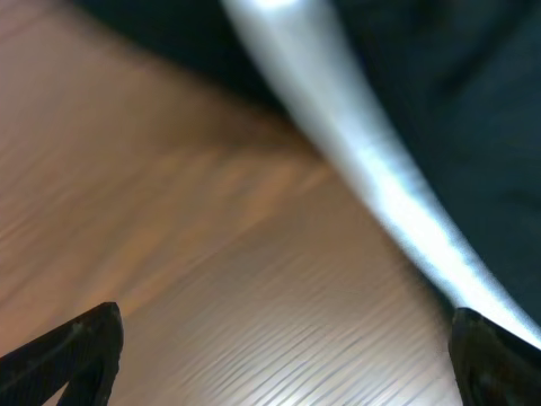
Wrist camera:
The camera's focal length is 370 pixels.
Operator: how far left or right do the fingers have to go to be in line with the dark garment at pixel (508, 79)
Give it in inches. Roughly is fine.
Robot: 5 to the right
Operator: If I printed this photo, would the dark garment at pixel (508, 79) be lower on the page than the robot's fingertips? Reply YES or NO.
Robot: NO
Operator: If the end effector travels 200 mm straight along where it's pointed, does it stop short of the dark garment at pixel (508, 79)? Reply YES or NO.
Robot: NO
